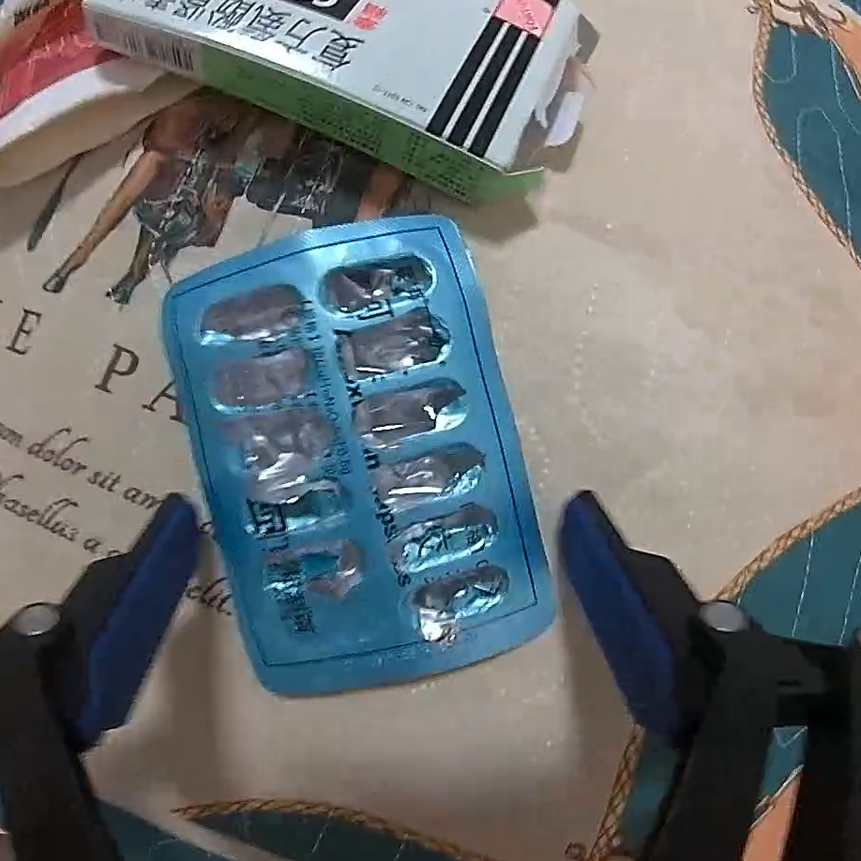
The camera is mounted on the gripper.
- How much is the width of the pill pack?
- 6.4 cm
